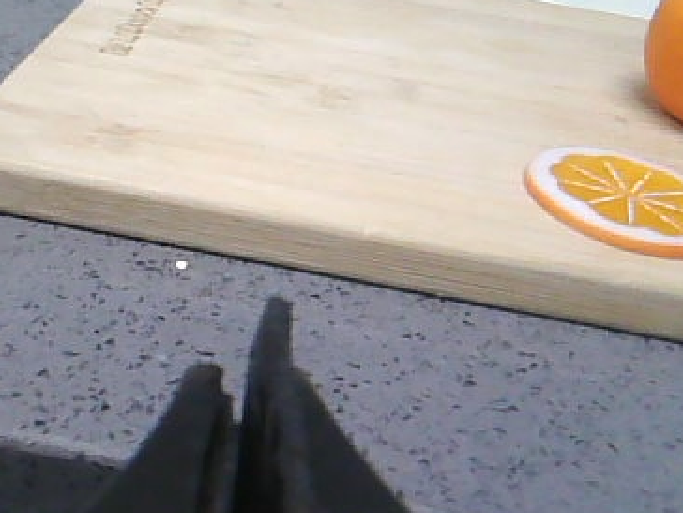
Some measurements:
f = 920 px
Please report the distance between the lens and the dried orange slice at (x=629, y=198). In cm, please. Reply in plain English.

The dried orange slice at (x=629, y=198) has a depth from the camera of 27.5 cm.

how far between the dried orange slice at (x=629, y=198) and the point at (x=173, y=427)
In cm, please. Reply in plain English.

The vector from the dried orange slice at (x=629, y=198) to the point at (x=173, y=427) has a length of 20.2 cm.

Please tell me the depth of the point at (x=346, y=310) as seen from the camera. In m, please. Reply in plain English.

Along the camera's viewing axis, the point at (x=346, y=310) is 0.238 m out.

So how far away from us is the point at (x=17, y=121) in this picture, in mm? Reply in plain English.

The camera is separated from the point at (x=17, y=121) by 259 mm.

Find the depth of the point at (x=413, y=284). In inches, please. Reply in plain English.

The estimated depth of the point at (x=413, y=284) from the camera is 9.8 in.

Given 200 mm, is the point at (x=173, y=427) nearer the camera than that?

Yes.

